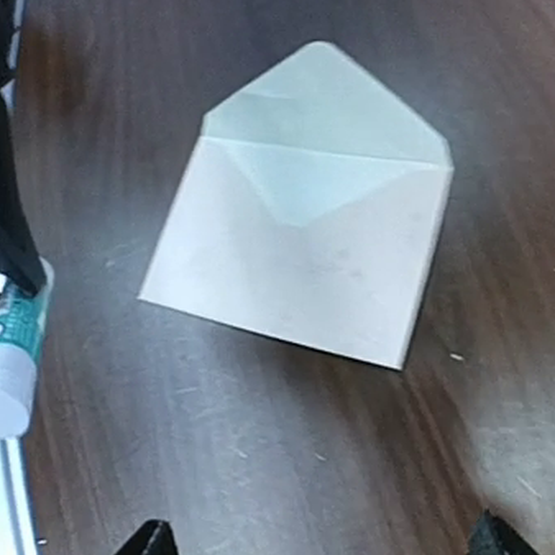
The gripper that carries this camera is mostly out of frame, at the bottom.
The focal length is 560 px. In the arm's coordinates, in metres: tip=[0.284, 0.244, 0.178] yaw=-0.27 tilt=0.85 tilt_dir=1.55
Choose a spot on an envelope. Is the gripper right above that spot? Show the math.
Envelope: at (299, 235)
Going straight down, the gripper lands at: (417, 502)
Offset right in the picture ≈ -0.056 m
Offset up in the picture ≈ 0.143 m
Picture right, in the arm's axes = (cos(yaw), sin(yaw)) = (cos(-0.27), sin(-0.27)) = (0.964, -0.267)
Picture up, in the arm's axes = (-sin(yaw), cos(yaw)) = (0.267, 0.964)
Move = offset right × picture right + offset up × picture up = -0.056 × (0.964, -0.267) + 0.143 × (0.267, 0.964) = (-0.016, 0.153) m
Target = tip + move = (0.284, 0.244) + (-0.016, 0.153) = (0.268, 0.397) m
Distance to move = √((-0.016)² + 0.153²) = 0.154 m
Lined up (within 0.02 m)? 0.154 ≥ 0.02, so no
